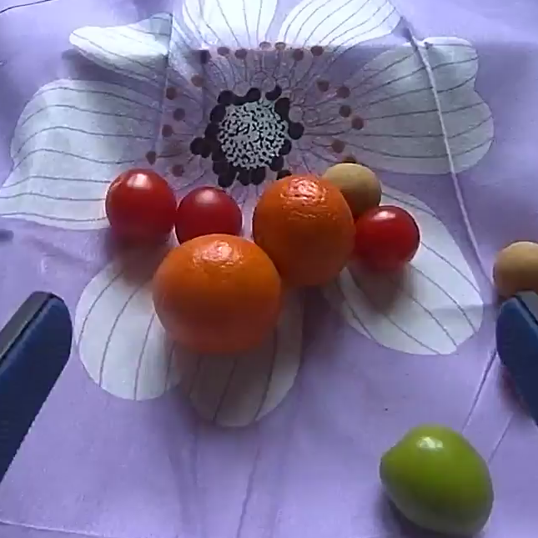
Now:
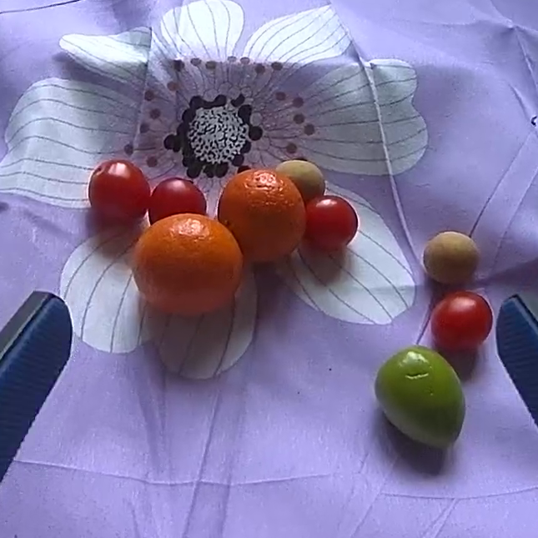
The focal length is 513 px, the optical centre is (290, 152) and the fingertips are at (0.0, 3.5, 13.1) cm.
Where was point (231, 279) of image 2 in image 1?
[269, 308]
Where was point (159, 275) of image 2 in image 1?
[184, 309]
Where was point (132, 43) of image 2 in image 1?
[151, 33]
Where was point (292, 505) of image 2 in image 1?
out of view
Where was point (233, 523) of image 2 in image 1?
out of view
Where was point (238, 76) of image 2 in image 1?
[272, 64]
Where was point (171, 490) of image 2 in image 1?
out of view
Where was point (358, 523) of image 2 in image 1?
out of view
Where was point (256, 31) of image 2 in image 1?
[292, 10]
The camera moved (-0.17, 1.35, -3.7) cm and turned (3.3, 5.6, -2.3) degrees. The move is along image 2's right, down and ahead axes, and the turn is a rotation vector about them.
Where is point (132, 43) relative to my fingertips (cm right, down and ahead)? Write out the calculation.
Same point in image 1: (151, 33)
Lens distortion: too large to triangulate
Estimated depth ≈ 30.1 cm
Right of the camera ≈ -9.7 cm
Down from the camera ≈ -6.7 cm
Offset = (right, down, depth) - fingertips = (-9.7, -6.7, 30.1) - (0.0, 3.5, 13.1) = (-9.7, -10.2, 17.0) cm
If I closed now, would that point be between the fingertips? no
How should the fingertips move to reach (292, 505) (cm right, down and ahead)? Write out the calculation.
Same point in image 1: out of view, so can't triangulate
Estimated depth ≈ 15.0 cm
Right of the camera ≈ 0.1 cm
Down from the camera ≈ 12.5 cm
Offset = (right, down, depth) - fingertips = (0.1, 12.5, 15.0) - (0.0, 3.5, 13.1) = (0.1, 9.0, 1.9) cm
If I closed now, would that point be between the fingertips? no
